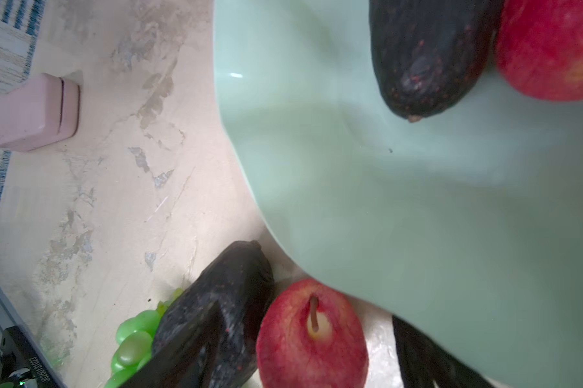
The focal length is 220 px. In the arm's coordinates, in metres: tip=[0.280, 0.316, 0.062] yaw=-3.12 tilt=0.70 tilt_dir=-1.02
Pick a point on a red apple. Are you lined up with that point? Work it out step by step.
Red apple: pixel (311, 345)
Spot straight below the gripper: (312, 308)
Error right in the image ≈ 0.002 m
Error up in the image ≈ -0.011 m
Image right, in the arm's axes = (cos(yaw), sin(yaw)) = (cos(-3.12), sin(-3.12)) = (-1.000, -0.022)
Image up, in the arm's axes = (-sin(yaw), cos(yaw)) = (0.022, -1.000)
Move = error right · image right + error up · image up = 0.002 · (-1.000, -0.022) + (-0.011) · (0.022, -1.000) = (-0.002, 0.011) m
New position = tip + move = (0.280, 0.316) + (-0.002, 0.011) = (0.278, 0.327) m
Length of the move = √((-0.002)² + 0.011²) = 0.011 m
Lined up (within 0.02 m)? 0.011 < 0.02, so yes
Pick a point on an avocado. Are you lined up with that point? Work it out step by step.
Avocado: pixel (430, 37)
Spot straight below the gripper: (312, 308)
Error right in the image ≈ 0.054 m
Error up in the image ≈ 0.103 m
Image right, in the arm's axes = (cos(yaw), sin(yaw)) = (cos(-3.12), sin(-3.12)) = (-1.000, -0.022)
Image up, in the arm's axes = (-sin(yaw), cos(yaw)) = (0.022, -1.000)
Move = error right · image right + error up · image up = 0.054 · (-1.000, -0.022) + 0.103 · (0.022, -1.000) = (-0.052, -0.104) m
New position = tip + move = (0.280, 0.316) + (-0.052, -0.104) = (0.228, 0.212) m
Length of the move = √((-0.052)² + (-0.104)²) = 0.116 m
Lined up (within 0.02 m)? 0.116 ≥ 0.02, so no
